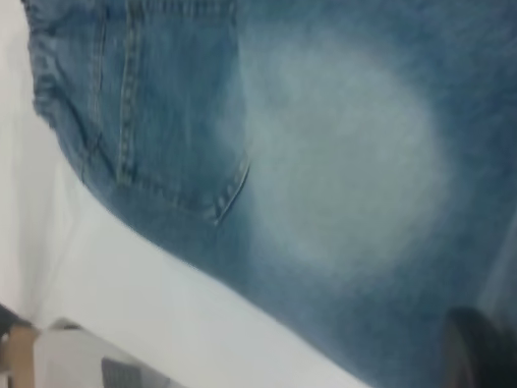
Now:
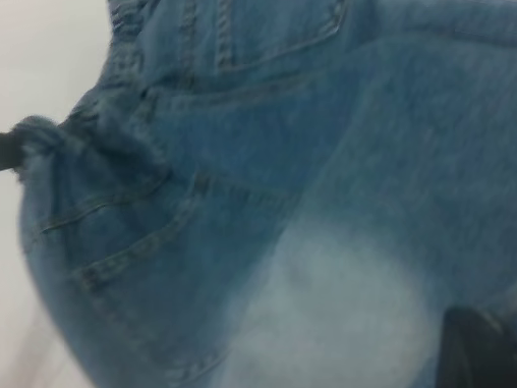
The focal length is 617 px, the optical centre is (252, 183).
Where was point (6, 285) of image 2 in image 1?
[2, 189]
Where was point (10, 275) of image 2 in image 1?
[3, 177]
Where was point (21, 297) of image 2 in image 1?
[17, 196]
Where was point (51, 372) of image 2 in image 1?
[58, 258]
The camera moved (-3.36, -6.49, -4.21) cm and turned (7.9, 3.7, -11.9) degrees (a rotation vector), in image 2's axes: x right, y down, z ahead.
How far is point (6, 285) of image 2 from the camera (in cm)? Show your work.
Match in image 1: (2, 189)
Lens distortion: small
Corrected for the turn = (2, 189) rotated by (-7.9, -3.7, 11.9) degrees = (-52, 218)
Disparity in y = 218 - 285 = -67 px
Pixels from centre = 218 - 183 = 35 px
Depth = (focal length · move down - pixels from centre · move ahead) / disparity = (617 · (-6.49) - 35 · (-4.21)) / (-67) = (-4004.33 - (-147.35)) / (-67) = -3856.98 / (-67) = 57.6 cm
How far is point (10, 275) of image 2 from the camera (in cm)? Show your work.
Match in image 1: (3, 177)
Lens distortion: small
Corrected for the turn = (3, 177) rotated by (-7.9, -3.7, 11.9) degrees = (-47, 206)
Disparity in y = 206 - 275 = -69 px
Pixels from centre = 206 - 183 = 23 px
Depth = (focal length · move down - pixels from centre · move ahead) / disparity = (617 · (-6.49) - 23 · (-4.21)) / (-69) = (-4004.33 - (-96.83)) / (-69) = -3907.5 / (-69) = 56.6 cm
